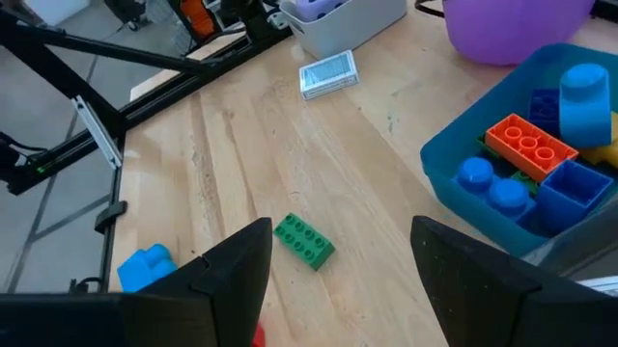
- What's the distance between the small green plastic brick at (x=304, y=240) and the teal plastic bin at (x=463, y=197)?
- 6.2 inches
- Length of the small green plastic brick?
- 2.6 inches
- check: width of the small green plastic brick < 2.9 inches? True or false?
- True
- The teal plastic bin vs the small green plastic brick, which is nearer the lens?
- The teal plastic bin
